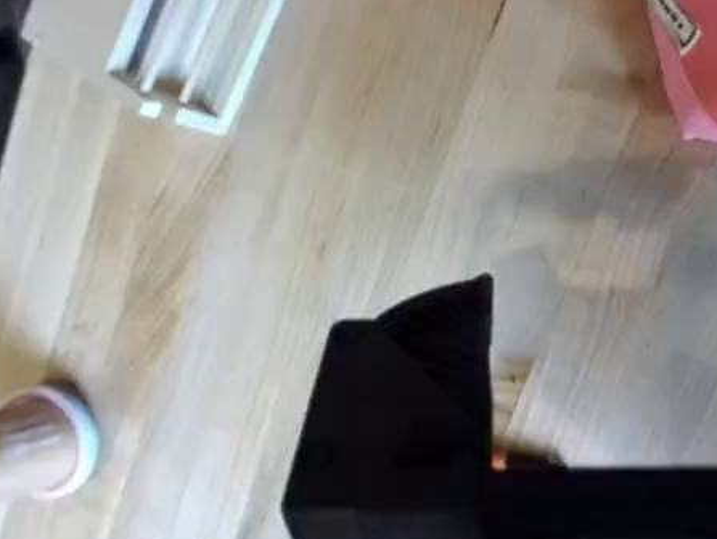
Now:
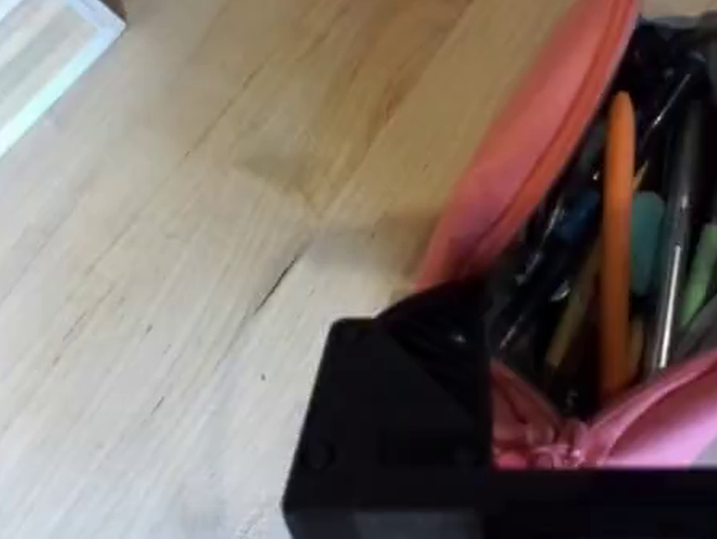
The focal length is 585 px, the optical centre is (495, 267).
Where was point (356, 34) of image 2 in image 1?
out of view
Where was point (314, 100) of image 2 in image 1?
out of view
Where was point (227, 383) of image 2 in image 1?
[485, 97]
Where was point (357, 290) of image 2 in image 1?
[563, 3]
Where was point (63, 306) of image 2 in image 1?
[365, 74]
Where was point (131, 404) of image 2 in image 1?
[424, 128]
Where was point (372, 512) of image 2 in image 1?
on the gripper
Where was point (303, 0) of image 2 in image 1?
out of view
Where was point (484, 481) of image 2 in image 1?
on the gripper
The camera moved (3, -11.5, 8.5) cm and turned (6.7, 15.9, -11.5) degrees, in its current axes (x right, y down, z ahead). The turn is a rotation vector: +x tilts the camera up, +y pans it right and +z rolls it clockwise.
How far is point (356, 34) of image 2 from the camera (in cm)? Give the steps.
Match in image 1: out of view, so can't triangulate
Estimated depth ≈ 26.8 cm
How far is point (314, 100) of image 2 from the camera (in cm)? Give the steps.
Match in image 1: out of view, so can't triangulate
Estimated depth ≈ 26.3 cm
